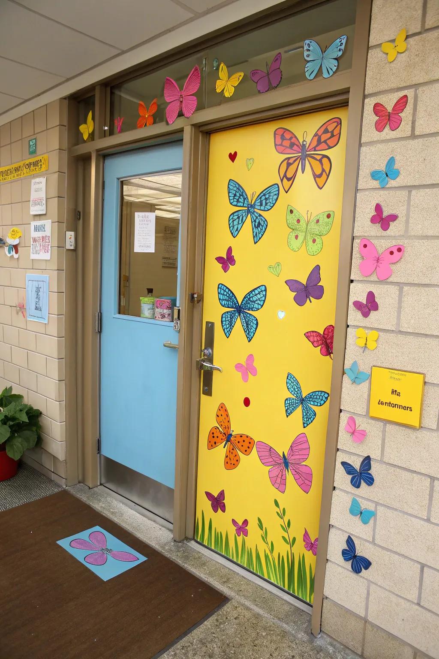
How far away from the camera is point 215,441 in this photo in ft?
7.30

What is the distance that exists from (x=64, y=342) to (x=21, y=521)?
3.45 ft

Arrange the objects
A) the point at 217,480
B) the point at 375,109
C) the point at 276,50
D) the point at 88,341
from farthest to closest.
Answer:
the point at 88,341, the point at 217,480, the point at 276,50, the point at 375,109

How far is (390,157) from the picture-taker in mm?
1466

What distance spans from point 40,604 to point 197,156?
210 centimetres

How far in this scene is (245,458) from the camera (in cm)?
211

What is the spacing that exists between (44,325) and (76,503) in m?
1.13

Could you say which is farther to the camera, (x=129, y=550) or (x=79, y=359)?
(x=79, y=359)

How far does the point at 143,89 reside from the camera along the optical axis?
2365 mm

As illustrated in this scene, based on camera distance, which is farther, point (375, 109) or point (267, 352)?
point (267, 352)

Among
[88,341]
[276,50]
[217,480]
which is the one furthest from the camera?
[88,341]

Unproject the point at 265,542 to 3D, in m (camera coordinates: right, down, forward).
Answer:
(0.21, 0.98, 2.07)

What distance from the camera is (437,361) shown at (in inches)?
55.6

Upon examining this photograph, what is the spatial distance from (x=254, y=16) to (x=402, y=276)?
1.24 m

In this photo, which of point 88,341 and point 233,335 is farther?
point 88,341

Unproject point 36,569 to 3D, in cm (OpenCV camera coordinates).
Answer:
(-86, 113, 212)

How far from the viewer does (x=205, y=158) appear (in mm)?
2143

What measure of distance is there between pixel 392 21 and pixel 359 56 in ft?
0.42

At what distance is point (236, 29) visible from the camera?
6.29 ft

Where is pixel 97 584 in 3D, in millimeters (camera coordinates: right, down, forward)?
(-553, 1153, 2029)

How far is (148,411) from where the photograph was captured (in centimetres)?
253

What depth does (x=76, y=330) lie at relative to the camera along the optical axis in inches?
114

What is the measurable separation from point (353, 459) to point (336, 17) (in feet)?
5.26
